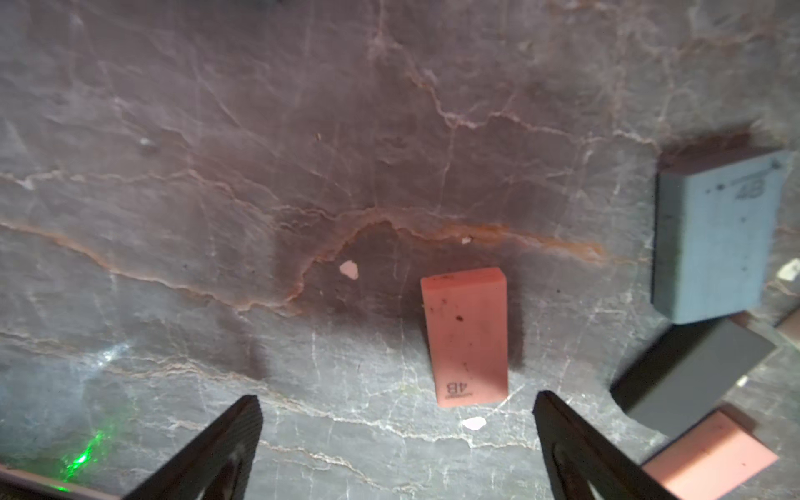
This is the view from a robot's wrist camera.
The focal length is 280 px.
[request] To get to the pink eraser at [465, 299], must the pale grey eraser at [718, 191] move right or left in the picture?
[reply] left
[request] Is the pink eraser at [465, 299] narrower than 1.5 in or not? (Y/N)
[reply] Y
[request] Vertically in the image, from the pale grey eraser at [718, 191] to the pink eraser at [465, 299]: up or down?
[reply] down
